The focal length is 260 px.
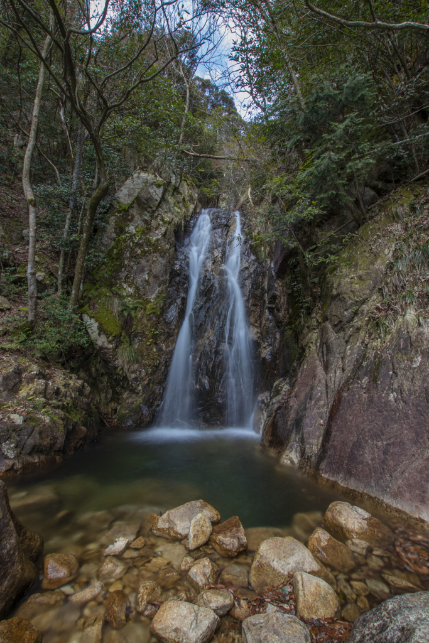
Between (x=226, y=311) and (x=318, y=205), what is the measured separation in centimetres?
451

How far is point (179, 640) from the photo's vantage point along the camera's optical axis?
2.14 m

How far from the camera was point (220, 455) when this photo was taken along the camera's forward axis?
630 centimetres

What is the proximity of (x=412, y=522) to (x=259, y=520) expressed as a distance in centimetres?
195

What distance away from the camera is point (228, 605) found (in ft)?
8.07

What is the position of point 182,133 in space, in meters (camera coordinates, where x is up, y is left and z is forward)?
(8.91, 1.52, 12.52)

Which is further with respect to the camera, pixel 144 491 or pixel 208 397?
pixel 208 397

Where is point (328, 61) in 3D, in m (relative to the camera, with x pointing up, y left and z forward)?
(7.41, -3.24, 7.54)

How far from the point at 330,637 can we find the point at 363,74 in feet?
29.9

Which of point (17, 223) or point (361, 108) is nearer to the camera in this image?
point (361, 108)

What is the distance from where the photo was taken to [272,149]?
336 inches

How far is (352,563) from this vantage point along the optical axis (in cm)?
293

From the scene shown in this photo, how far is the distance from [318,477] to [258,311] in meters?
5.71

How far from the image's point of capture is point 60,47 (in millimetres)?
5484

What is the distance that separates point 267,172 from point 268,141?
1066mm

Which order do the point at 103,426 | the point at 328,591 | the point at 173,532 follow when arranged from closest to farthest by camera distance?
the point at 328,591, the point at 173,532, the point at 103,426

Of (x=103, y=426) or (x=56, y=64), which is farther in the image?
(x=56, y=64)

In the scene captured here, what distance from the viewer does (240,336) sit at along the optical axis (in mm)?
9211

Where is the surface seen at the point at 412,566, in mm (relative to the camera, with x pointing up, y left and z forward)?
(-2635, -2132, 2838)

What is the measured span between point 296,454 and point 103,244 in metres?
9.01

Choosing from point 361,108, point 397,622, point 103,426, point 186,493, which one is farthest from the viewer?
point 103,426

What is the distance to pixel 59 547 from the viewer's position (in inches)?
125

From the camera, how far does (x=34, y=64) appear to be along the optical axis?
9406 millimetres
